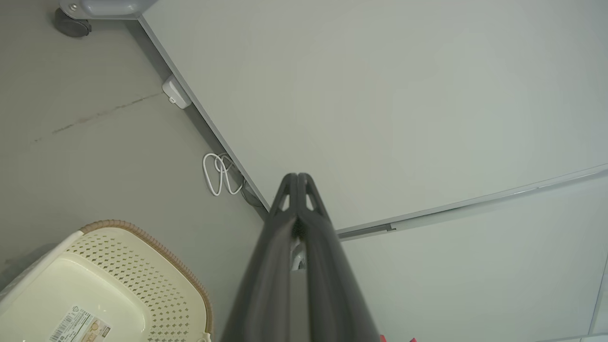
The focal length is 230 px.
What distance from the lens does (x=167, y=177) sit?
0.629 meters

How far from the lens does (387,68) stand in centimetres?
61.7

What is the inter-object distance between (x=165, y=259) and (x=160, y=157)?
0.333 metres

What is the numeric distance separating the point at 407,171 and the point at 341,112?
305mm

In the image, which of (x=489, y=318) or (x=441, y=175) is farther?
(x=489, y=318)

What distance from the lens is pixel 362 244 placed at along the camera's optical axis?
97.7 cm

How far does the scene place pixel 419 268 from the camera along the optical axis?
995 millimetres

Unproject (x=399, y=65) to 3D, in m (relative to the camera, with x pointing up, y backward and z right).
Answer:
(0.259, -0.609, 0.255)

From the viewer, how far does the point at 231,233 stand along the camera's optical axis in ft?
2.606

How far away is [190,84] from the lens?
0.703 meters

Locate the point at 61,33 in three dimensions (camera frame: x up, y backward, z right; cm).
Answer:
(28.9, -48.0, -53.6)

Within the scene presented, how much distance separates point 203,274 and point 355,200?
1.795ft

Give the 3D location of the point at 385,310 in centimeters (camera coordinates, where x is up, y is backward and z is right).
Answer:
(-77.0, -119.0, 43.2)

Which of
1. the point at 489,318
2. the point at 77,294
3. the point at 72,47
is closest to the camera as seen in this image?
the point at 77,294

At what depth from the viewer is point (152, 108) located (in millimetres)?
654

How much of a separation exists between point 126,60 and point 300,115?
1.656ft

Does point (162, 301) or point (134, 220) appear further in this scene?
point (134, 220)

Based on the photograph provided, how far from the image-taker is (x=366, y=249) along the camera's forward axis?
98.4cm

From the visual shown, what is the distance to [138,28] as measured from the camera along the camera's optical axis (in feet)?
2.271

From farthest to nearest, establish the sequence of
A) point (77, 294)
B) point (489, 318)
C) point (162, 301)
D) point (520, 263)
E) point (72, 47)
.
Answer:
1. point (489, 318)
2. point (520, 263)
3. point (72, 47)
4. point (162, 301)
5. point (77, 294)

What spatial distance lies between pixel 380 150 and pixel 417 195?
23.3 centimetres

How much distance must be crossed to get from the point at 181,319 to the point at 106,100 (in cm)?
51.8

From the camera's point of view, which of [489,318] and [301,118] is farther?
[489,318]
